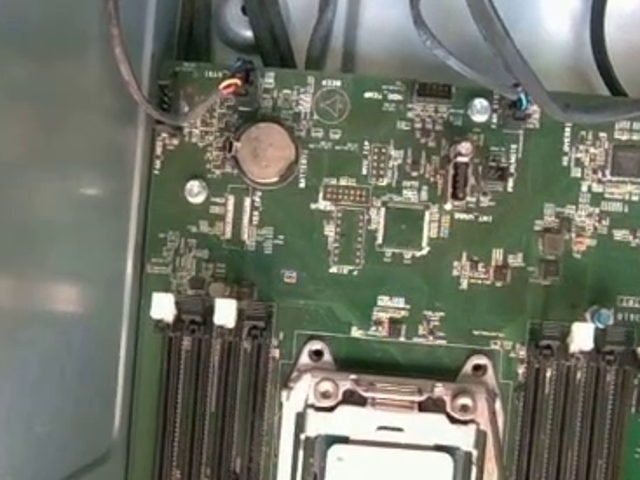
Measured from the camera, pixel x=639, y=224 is 23.1 cm away.
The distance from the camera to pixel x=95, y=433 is 21.5 cm.
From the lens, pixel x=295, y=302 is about 23.8 cm away.
